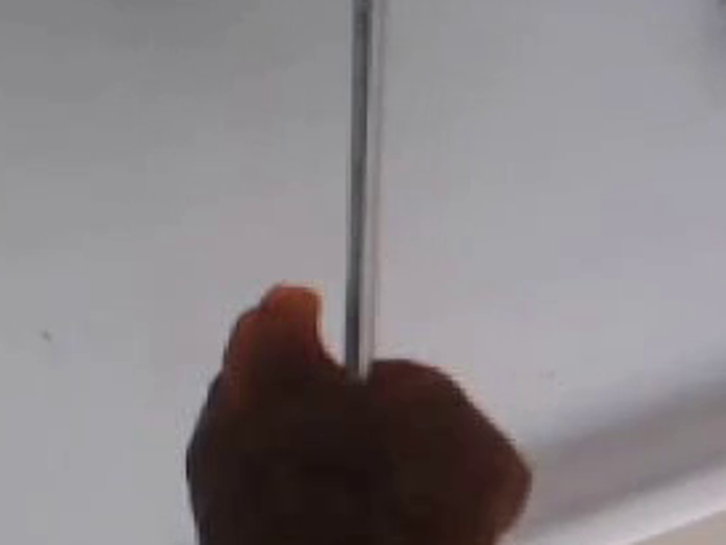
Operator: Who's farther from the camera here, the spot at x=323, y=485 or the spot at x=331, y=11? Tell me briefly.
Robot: The spot at x=331, y=11, by depth.
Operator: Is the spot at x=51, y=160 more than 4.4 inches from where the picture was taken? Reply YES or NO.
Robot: YES.
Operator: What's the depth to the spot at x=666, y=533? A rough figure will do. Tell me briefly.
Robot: I'd say 8 inches.
